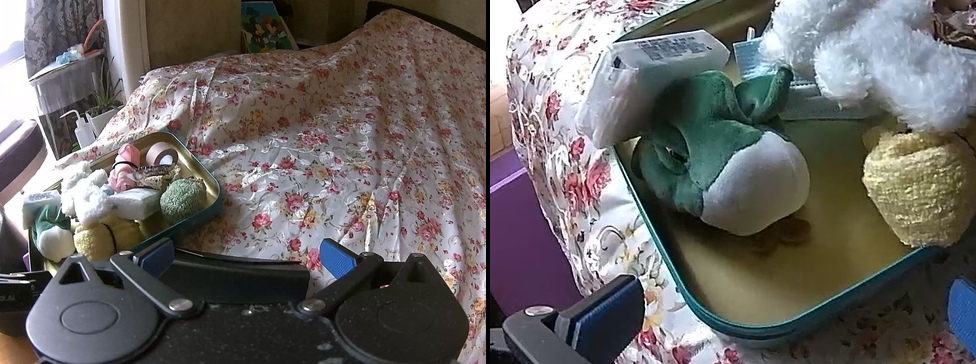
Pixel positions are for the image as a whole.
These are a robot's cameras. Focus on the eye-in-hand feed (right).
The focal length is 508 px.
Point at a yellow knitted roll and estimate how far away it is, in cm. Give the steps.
Position in the image: (920, 183)
Edges: (916, 247), (924, 132)
Apparent size = √((924 − 916)² + (247 − 132)²) = 115 px
Real size ≈ 5.0 cm
Depth = focal length × real size / apparent size = 508 × 5.0 / 115 = 22.1 cm
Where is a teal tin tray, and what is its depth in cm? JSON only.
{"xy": [794, 319], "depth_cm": 19.8}
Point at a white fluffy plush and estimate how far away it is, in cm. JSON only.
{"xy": [882, 54], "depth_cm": 21.6}
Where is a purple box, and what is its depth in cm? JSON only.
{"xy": [516, 237], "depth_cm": 47.9}
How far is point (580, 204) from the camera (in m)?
0.30
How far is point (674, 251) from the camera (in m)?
0.25
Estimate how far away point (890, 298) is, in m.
0.24
